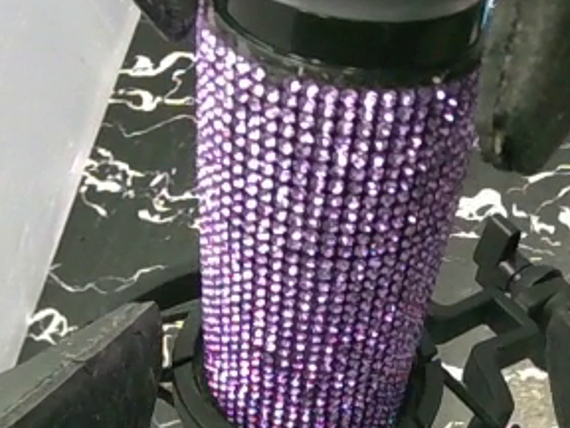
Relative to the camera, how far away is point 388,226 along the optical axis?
10.3cm

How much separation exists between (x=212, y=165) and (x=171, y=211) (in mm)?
552

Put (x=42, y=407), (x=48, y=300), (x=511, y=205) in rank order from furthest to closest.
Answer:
(x=48, y=300) → (x=511, y=205) → (x=42, y=407)

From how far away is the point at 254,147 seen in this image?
0.10 metres

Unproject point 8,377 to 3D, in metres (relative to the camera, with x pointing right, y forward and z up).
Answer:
(-0.037, 0.108, -0.022)

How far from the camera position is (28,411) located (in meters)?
0.10

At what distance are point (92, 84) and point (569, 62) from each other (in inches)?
27.20

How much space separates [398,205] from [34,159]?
606 mm

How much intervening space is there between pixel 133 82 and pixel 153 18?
648mm

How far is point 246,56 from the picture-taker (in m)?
0.10

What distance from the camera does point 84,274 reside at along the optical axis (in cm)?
65.5

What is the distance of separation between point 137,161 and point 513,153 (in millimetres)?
633

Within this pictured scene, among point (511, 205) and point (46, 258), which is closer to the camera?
point (511, 205)

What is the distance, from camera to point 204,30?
101 millimetres

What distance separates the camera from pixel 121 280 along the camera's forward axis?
63.8 cm

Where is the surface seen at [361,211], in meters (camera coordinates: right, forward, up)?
(0.010, 0.101, 0.000)

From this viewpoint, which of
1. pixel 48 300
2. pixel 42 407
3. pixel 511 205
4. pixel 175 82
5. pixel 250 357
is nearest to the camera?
pixel 42 407

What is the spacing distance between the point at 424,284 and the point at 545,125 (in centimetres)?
4.5

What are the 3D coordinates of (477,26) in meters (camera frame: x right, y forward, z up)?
(0.024, 0.095, 0.023)

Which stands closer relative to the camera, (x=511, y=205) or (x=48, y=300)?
(x=511, y=205)

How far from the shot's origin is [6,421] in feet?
0.30

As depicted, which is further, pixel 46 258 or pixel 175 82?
pixel 175 82

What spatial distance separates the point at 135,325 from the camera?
5.31 inches
